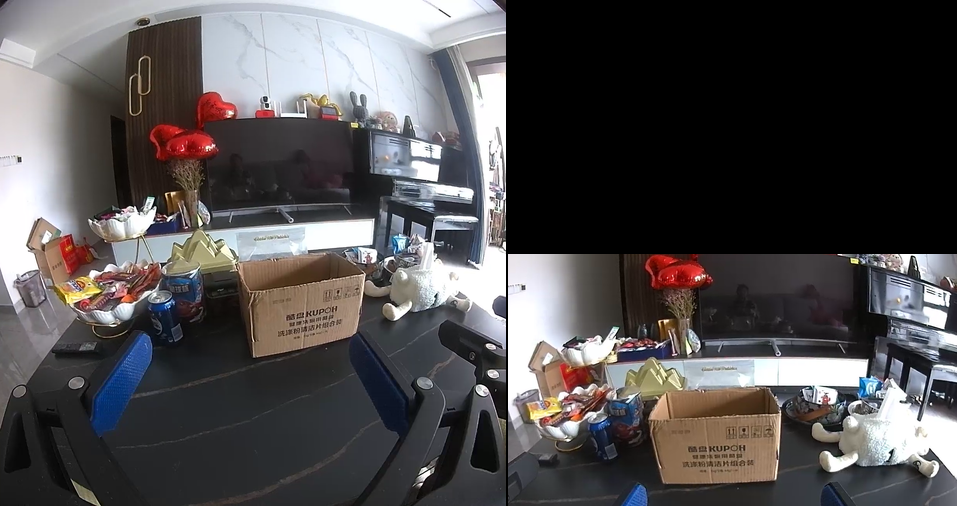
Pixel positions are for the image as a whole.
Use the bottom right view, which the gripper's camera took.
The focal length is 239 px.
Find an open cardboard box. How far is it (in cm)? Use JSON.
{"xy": [716, 436], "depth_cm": 41.3}
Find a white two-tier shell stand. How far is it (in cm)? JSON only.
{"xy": [569, 425], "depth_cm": 48.8}
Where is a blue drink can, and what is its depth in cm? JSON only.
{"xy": [603, 436], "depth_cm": 50.4}
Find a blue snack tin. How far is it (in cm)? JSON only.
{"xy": [627, 416], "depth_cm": 55.8}
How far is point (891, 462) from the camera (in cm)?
46.4
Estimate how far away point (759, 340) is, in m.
1.785
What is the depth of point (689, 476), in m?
0.454
